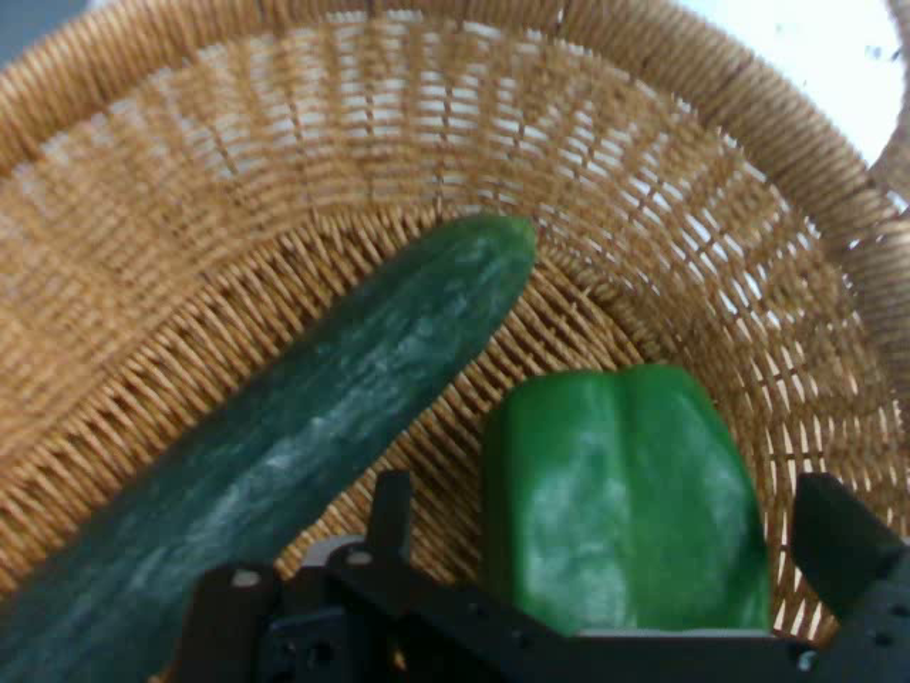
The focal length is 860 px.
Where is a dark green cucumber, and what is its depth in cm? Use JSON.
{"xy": [313, 427], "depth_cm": 20.7}
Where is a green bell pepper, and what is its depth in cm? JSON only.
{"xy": [626, 470], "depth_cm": 19.6}
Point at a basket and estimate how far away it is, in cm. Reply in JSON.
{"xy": [285, 214], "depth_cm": 27.2}
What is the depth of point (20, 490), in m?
0.248
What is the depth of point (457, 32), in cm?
24.6
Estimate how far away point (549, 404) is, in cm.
20.4
